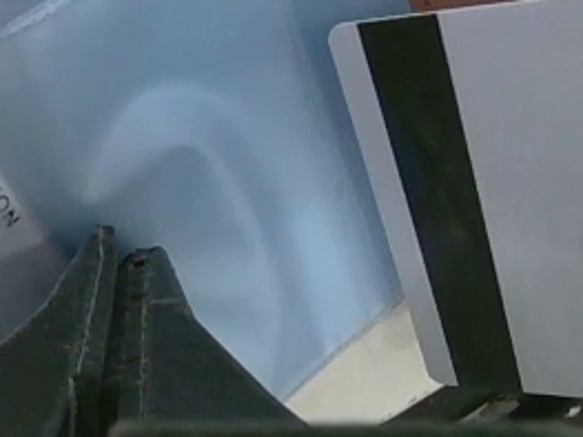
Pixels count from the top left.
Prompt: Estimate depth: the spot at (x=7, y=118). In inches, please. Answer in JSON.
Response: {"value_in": 5}

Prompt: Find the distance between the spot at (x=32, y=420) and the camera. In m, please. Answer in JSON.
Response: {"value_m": 0.07}

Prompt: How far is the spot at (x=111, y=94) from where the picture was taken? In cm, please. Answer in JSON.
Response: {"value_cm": 13}

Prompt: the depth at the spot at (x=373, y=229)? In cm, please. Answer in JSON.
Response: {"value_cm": 17}

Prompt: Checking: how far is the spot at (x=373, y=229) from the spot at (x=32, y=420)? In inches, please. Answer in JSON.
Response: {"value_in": 4}

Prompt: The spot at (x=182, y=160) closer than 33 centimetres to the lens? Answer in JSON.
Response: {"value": true}

